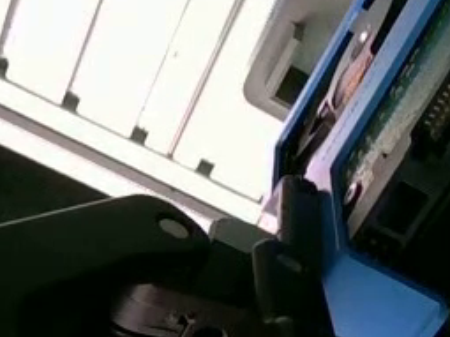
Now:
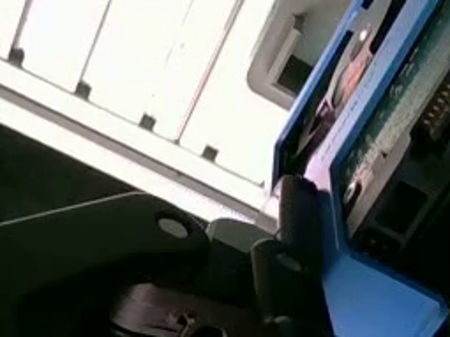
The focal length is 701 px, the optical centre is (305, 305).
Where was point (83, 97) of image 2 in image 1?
[71, 110]
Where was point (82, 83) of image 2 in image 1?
[69, 95]
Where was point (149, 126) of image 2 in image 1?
[140, 139]
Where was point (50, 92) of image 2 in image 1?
[36, 104]
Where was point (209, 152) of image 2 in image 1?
[203, 166]
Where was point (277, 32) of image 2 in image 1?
[276, 40]
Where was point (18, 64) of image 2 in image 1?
[1, 74]
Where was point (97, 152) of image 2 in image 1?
[86, 167]
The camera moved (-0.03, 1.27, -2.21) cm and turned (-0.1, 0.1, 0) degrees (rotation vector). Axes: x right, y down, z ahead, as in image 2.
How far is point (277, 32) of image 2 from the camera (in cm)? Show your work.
In image 1: (276, 40)
Lens distortion: small
With the camera's turn undone = (276, 40) rotated by (0.1, -0.1, 0) degrees = (275, 39)
Shift in y = 39 - 32 = 7 px, too small to triangulate
Estimated depth ~ 37.3 cm
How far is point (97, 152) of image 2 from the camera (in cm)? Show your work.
In image 1: (86, 167)
Lens distortion: small
With the camera's turn undone = (86, 167) rotated by (0.1, -0.1, 0) degrees = (85, 166)
Shift in y = 166 - 152 = 14 px
Pixels from centre = 166 - 305 = -139 px
Depth = (focal length * move down - pixels from centre * move ahead) / shift = (701 * 1.27 - (-139) * (-2.21)) / 14 = (890.27 - 307.19) / 14 = 583.08 / 14 = 41.6 cm
